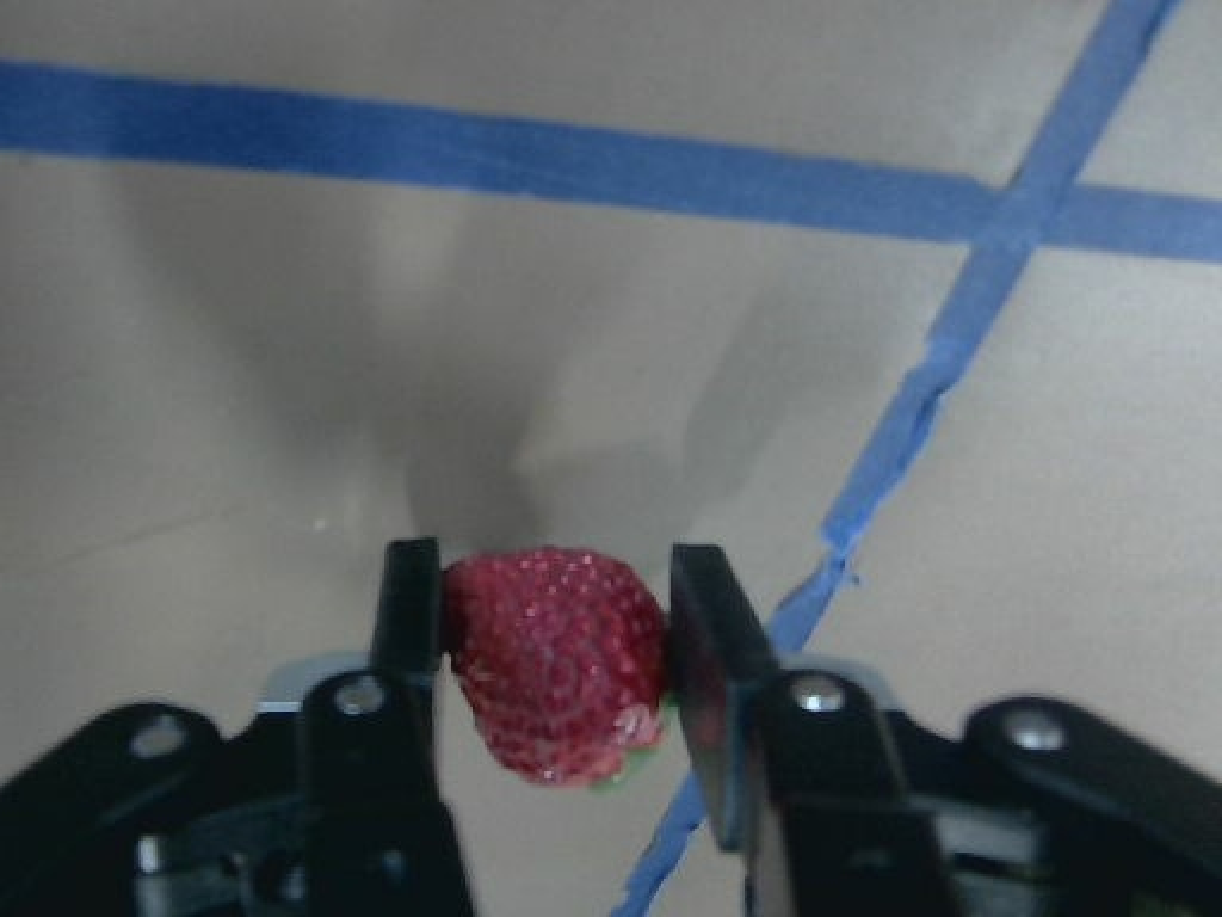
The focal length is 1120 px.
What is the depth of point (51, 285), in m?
0.13
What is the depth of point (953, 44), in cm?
13.1
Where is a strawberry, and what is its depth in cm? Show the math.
Location: (550, 629)
Edges: (554, 548), (554, 784)
Apparent size = 784 - 548 = 236 px
Physical size ≈ 3.0 cm
Distance = focal length × physical size / apparent size = 1120 × 3.0 / 236 = 14.2 cm
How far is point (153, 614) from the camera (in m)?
0.16
